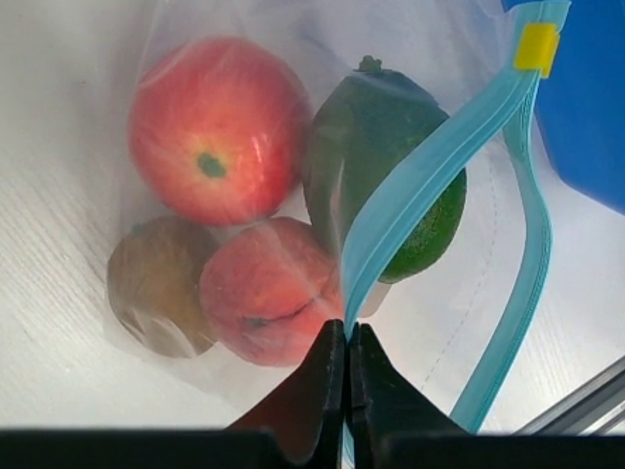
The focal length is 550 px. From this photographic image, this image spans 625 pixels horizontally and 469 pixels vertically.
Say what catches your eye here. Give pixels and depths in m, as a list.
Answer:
- red apple (219, 129): 0.215 m
- green avocado (380, 133): 0.196 m
- zipper (435, 174): 0.138 m
- brown kiwi (160, 287): 0.264 m

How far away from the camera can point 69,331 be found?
0.956 feet

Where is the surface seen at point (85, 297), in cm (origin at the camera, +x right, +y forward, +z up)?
(-11.5, 28.9, -3.2)

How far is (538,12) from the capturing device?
0.165m

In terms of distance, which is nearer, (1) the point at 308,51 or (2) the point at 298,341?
(2) the point at 298,341

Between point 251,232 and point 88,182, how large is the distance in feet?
0.319

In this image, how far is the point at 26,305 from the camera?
28.2cm

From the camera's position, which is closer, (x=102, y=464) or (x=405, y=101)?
(x=102, y=464)

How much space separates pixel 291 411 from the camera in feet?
0.281

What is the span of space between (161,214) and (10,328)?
93 millimetres

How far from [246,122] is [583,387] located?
14.17 inches

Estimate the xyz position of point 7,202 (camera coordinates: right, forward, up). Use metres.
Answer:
(-0.141, 0.268, 0.014)

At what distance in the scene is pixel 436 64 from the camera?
31.2cm

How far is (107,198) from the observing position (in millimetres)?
280

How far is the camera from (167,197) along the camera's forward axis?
0.232 meters

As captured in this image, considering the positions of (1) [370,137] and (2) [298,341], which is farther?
(2) [298,341]

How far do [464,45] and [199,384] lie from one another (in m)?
0.247

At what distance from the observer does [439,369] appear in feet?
1.217
